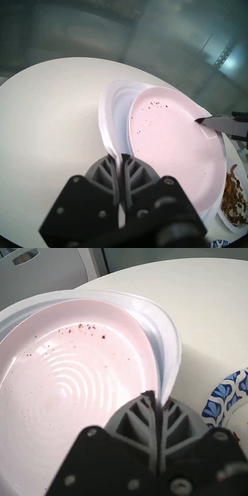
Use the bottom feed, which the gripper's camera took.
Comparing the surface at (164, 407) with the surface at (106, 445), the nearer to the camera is the surface at (106, 445).
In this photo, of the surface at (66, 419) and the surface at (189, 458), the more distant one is the surface at (66, 419).
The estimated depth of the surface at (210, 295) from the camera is 0.359 m.
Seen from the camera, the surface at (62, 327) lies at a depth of 0.189 m.
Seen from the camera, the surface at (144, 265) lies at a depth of 0.498 m.
